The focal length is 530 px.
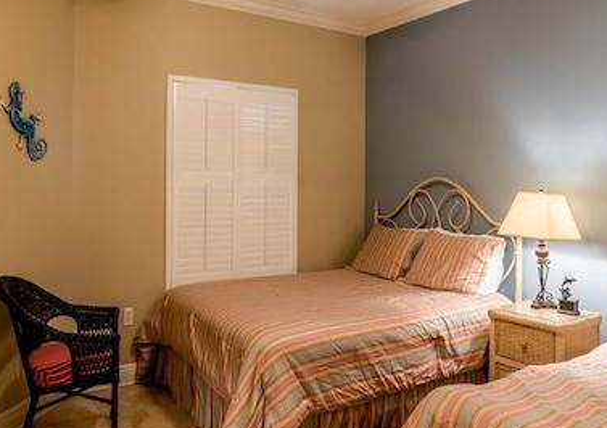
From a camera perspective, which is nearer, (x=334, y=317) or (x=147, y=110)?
(x=334, y=317)

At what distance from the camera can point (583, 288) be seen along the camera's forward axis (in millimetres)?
3200

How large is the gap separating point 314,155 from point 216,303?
70.5 inches

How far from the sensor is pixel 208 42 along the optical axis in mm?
3784

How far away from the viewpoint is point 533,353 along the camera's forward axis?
2841 mm

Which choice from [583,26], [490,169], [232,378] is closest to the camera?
[232,378]

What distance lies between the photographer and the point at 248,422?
7.86 ft

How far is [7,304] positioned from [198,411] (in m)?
1.20

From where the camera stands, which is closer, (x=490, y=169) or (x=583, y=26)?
(x=583, y=26)

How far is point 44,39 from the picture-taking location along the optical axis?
117 inches

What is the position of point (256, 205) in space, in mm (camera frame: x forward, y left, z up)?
(4100, 374, 74)

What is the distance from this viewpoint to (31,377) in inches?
99.8

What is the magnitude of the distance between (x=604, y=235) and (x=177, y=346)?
2556mm

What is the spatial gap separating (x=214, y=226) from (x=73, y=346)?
151 cm

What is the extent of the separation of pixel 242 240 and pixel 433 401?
7.84 ft

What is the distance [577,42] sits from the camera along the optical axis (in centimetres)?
318

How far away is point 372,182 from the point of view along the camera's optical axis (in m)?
4.65

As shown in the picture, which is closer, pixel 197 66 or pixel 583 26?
pixel 583 26

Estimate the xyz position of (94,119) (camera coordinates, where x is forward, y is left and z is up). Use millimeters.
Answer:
(3356, 1389, 624)

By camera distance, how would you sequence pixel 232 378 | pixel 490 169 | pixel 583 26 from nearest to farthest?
1. pixel 232 378
2. pixel 583 26
3. pixel 490 169

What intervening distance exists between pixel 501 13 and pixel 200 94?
215 centimetres

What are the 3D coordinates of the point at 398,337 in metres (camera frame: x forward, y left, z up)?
(2.76, -0.48, -0.62)

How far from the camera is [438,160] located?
4.06 meters
